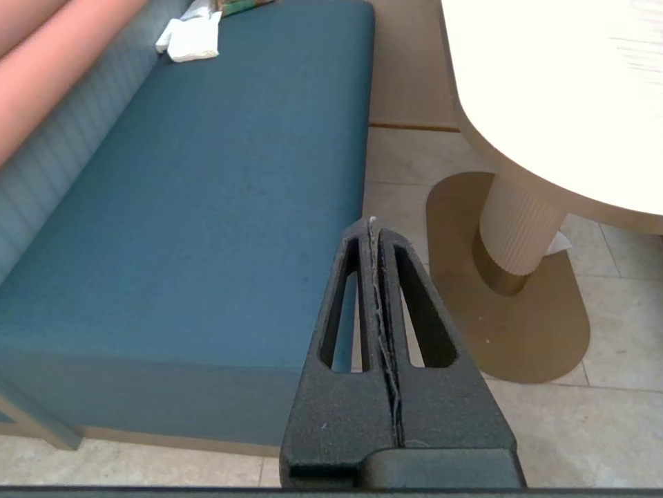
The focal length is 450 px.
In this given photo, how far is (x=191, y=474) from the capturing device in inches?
35.63

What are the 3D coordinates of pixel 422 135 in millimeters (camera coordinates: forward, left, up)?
(1709, -340, 427)

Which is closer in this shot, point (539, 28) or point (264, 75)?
point (539, 28)

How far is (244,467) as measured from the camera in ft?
2.99

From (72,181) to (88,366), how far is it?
372mm

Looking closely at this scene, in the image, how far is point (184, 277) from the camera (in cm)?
66.3

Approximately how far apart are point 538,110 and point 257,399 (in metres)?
0.52

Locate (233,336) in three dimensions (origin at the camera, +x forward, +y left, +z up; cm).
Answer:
(59.9, 13.0, -11.6)

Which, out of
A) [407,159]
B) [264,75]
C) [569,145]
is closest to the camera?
[569,145]

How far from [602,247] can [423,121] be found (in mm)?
755

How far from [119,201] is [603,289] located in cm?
126.5

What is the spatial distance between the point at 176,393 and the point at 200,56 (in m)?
0.83

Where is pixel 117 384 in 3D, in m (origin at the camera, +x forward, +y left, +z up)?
(0.664, 0.317, -0.200)

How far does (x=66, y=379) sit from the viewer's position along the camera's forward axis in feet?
2.19

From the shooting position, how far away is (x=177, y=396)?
2.244 feet

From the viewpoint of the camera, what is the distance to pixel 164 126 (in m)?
0.92

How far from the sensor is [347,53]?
1.11 metres

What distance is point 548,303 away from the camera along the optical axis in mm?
1228

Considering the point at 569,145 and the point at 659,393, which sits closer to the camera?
the point at 569,145

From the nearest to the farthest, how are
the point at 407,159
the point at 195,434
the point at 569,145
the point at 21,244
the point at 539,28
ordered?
the point at 569,145
the point at 539,28
the point at 21,244
the point at 195,434
the point at 407,159

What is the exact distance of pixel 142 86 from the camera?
1.03m

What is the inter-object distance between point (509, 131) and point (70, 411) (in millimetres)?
832

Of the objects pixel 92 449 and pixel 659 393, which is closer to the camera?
pixel 92 449
